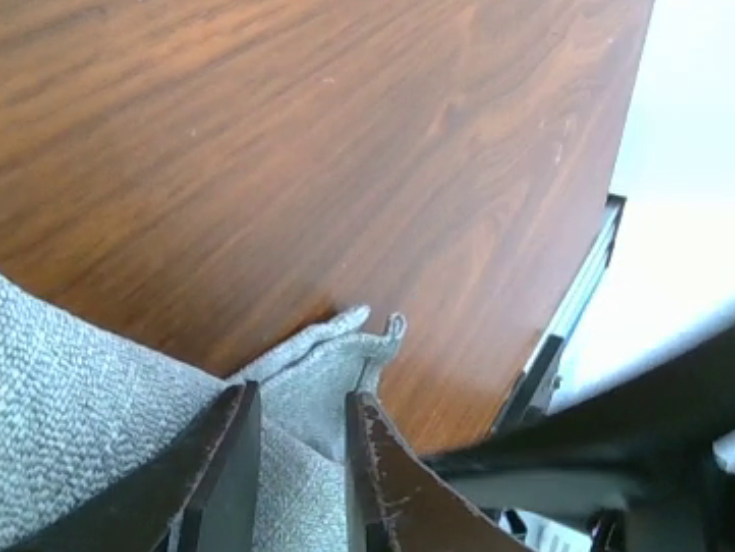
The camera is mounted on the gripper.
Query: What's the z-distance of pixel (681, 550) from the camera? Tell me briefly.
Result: Approximately 19.0cm.
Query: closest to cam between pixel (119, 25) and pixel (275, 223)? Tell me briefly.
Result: Pixel (119, 25), I think.
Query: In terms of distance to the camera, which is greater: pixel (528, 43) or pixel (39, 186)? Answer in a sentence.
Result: It would be pixel (528, 43).
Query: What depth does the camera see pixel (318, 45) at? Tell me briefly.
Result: 16.2cm.
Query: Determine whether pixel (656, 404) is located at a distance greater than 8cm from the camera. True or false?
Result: true
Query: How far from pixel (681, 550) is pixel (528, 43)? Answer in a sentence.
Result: The distance is about 19.1cm.
